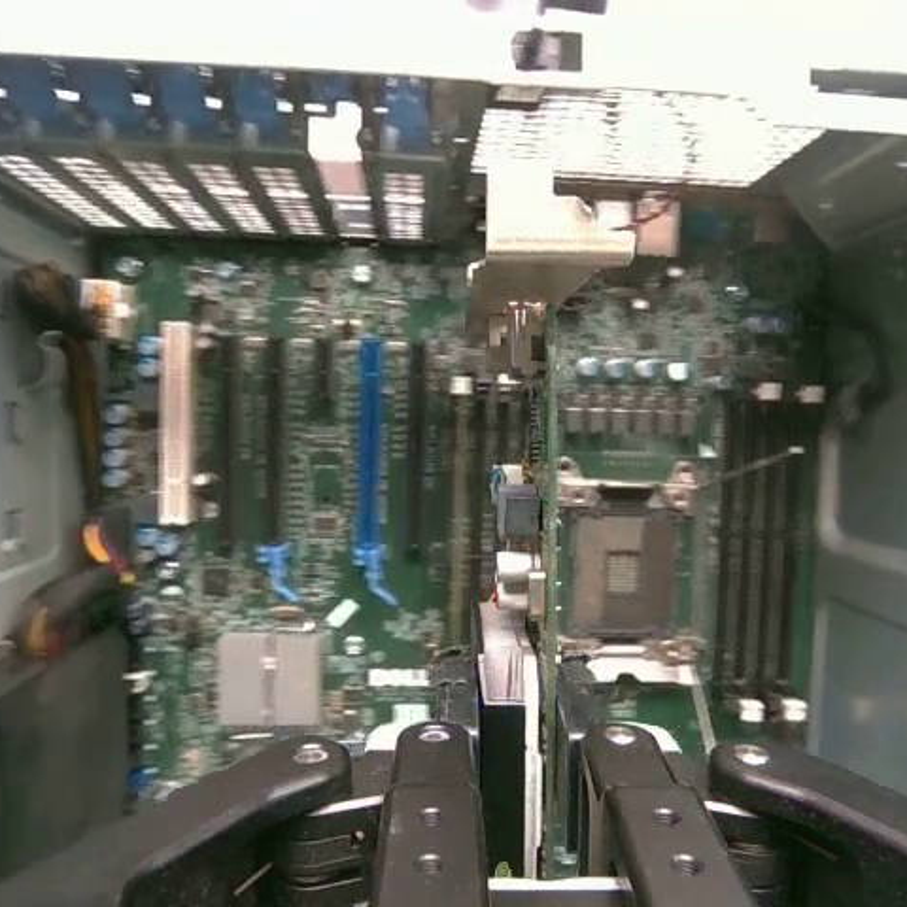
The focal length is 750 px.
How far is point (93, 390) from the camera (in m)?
0.307
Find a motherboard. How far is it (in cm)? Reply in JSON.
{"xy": [339, 482], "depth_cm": 32.9}
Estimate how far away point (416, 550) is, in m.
0.331
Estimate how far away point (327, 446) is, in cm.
32.8
